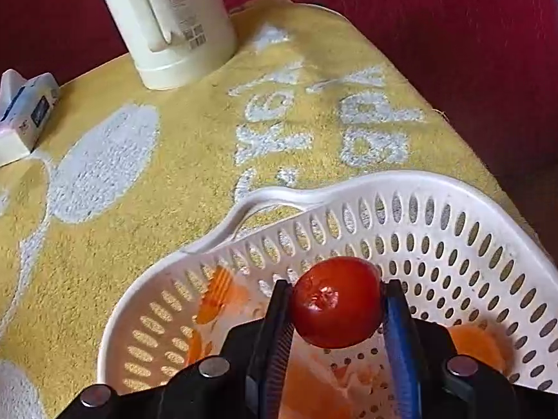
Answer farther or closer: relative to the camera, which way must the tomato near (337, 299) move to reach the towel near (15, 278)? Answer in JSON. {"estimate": "farther"}
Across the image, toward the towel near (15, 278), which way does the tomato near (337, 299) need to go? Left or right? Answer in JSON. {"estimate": "left"}
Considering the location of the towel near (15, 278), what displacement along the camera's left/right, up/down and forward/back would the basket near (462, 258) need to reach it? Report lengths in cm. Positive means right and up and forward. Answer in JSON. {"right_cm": -33.4, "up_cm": -4.6, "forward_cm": 9.4}
